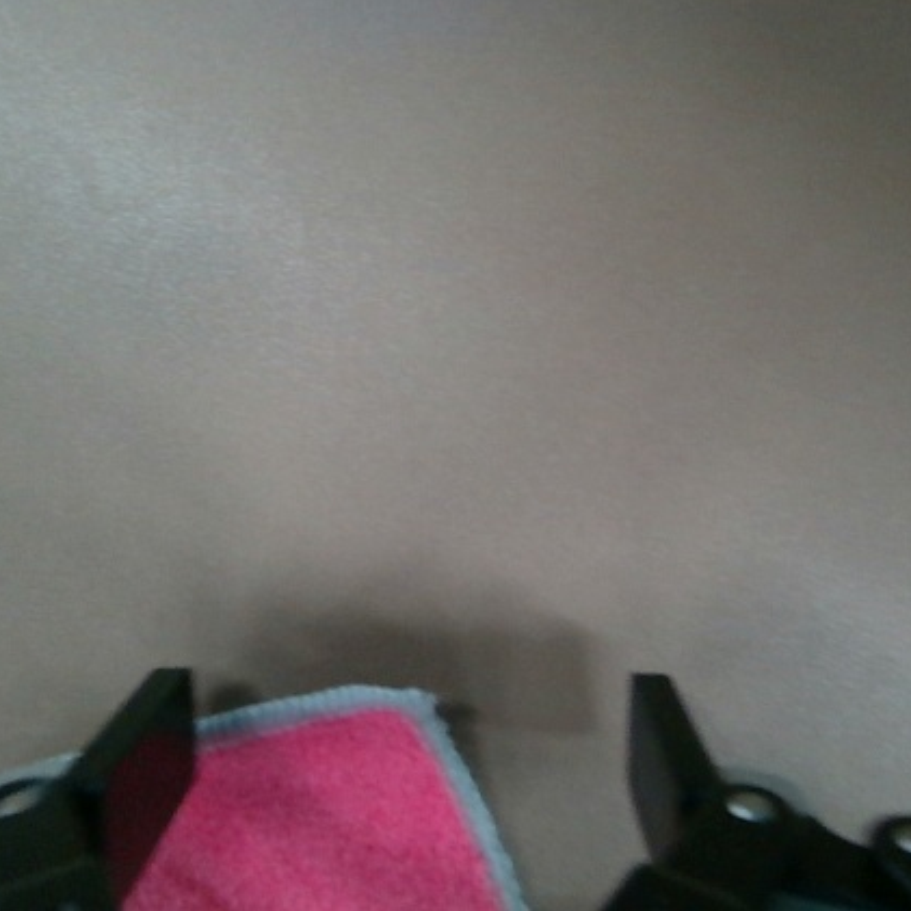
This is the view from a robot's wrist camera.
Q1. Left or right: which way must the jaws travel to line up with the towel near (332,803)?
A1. To center on the towel near (332,803), the arm must translate left.

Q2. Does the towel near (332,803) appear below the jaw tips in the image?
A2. Yes.

